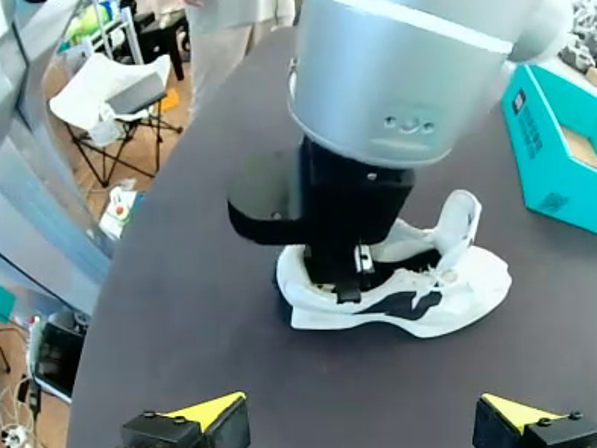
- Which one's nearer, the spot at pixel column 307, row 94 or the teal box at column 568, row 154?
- That would be the spot at pixel column 307, row 94.
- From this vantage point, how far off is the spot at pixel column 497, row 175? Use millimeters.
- Roughly 499 mm.
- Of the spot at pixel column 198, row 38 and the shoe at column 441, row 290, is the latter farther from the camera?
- No
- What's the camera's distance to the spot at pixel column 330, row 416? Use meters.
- The depth is 0.307 m.
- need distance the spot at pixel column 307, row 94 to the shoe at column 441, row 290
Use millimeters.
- Just about 263 mm.
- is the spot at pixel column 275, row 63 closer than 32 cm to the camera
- No
